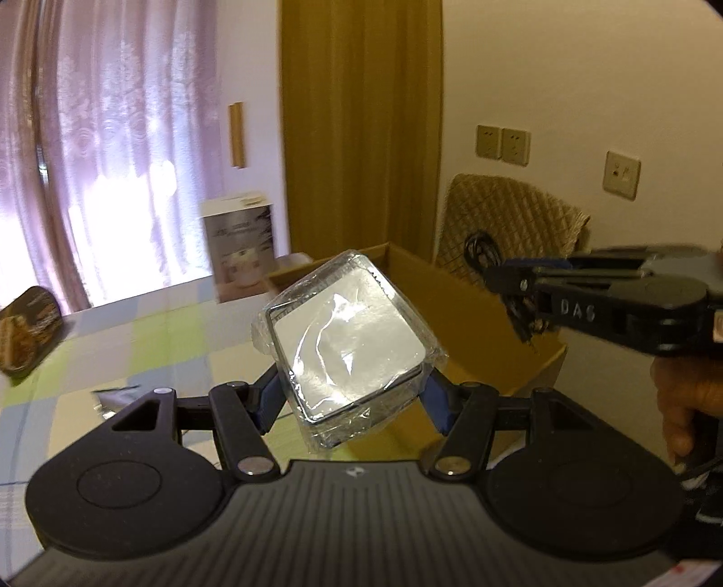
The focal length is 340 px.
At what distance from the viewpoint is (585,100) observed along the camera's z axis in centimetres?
53.0

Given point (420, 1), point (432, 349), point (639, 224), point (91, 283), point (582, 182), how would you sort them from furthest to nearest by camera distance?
1. point (91, 283)
2. point (420, 1)
3. point (582, 182)
4. point (639, 224)
5. point (432, 349)

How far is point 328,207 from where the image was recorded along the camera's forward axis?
0.827 meters

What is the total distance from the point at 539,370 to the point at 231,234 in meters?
0.528

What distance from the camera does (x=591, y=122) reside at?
540 millimetres

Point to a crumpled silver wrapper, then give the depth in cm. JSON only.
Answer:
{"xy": [111, 393], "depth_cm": 34.9}

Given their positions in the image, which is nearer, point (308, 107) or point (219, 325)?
point (219, 325)

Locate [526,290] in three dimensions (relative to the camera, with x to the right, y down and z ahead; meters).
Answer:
(0.099, 0.001, 0.178)

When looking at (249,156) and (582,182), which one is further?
(249,156)

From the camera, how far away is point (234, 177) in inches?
45.45

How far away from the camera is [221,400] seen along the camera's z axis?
0.089 m

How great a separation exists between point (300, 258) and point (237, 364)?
375mm

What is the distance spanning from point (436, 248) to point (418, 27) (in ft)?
2.305

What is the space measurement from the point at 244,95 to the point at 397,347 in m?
1.011

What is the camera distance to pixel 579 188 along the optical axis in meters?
0.624

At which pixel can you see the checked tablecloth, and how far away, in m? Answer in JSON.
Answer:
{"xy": [149, 334], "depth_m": 0.530}

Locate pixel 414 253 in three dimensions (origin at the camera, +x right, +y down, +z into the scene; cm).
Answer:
(18.4, -11.3, 106.4)

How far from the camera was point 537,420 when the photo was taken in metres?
0.073

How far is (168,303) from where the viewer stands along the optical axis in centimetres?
62.1
